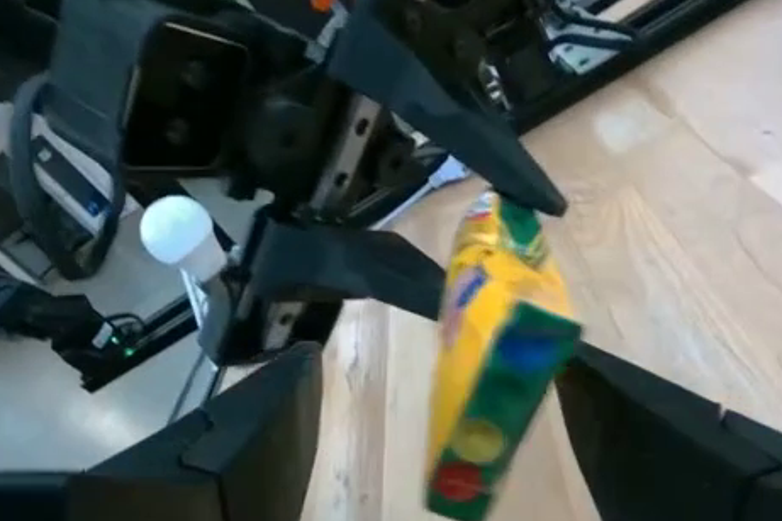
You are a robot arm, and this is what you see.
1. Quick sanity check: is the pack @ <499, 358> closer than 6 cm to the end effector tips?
yes
